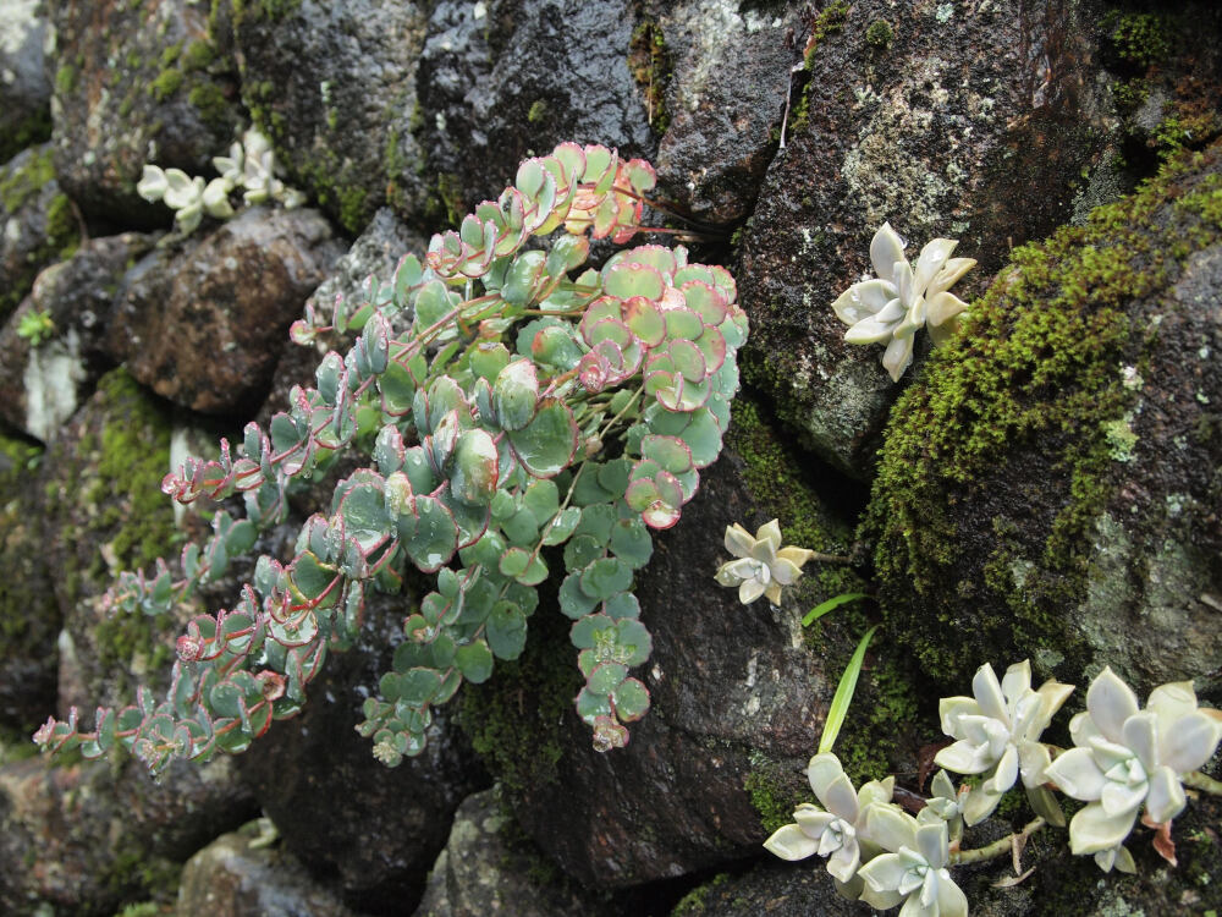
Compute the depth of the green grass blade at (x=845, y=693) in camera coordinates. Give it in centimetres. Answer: 51.9
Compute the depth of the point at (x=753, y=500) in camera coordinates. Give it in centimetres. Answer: 55.4
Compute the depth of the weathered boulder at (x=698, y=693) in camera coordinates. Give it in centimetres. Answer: 55.2
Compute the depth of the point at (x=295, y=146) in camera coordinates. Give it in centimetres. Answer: 76.1
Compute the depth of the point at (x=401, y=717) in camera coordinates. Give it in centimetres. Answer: 53.4
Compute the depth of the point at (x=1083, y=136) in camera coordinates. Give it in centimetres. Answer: 50.1
